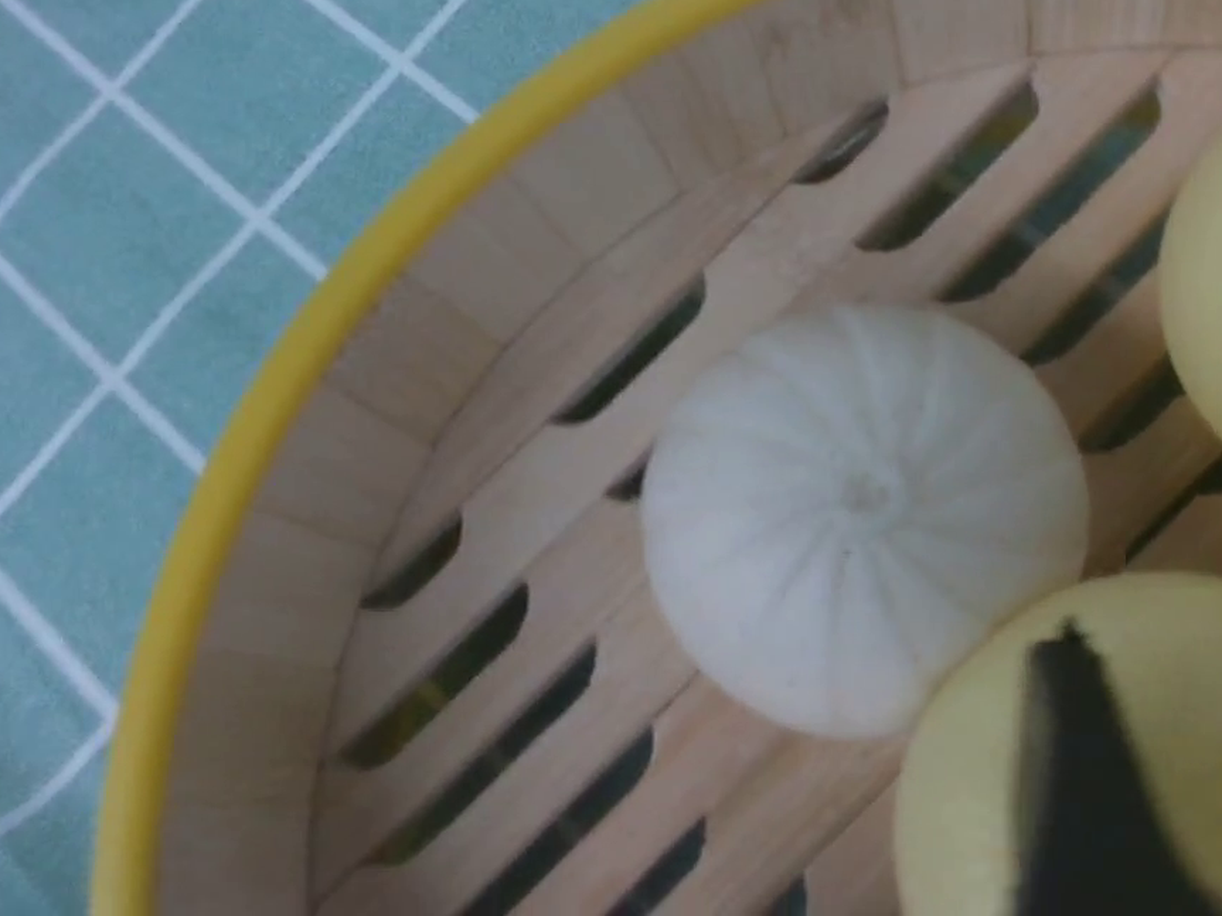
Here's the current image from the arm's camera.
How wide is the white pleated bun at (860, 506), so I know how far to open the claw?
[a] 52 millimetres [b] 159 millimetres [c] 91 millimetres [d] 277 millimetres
[a]
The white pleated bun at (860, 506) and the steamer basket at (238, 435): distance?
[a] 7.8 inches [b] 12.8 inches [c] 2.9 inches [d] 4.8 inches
[c]
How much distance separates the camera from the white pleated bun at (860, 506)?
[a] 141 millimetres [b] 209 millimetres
[a]
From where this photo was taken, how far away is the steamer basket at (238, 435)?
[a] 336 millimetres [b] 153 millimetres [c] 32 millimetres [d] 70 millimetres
[b]
